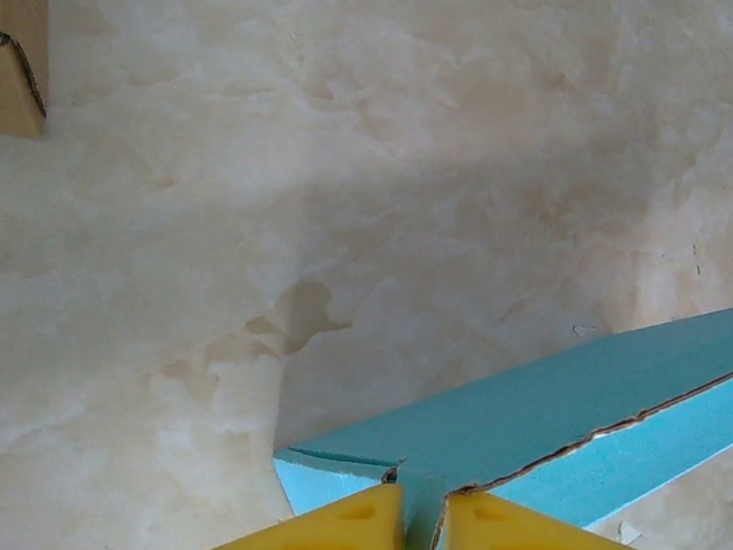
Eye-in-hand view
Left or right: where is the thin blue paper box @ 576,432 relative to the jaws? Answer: right
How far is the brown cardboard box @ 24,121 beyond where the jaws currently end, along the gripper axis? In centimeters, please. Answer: 13.0
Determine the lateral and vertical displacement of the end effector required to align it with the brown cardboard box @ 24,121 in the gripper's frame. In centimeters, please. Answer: 14.5 left; 5.4 up
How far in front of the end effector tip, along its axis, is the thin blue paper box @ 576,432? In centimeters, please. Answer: 2.8
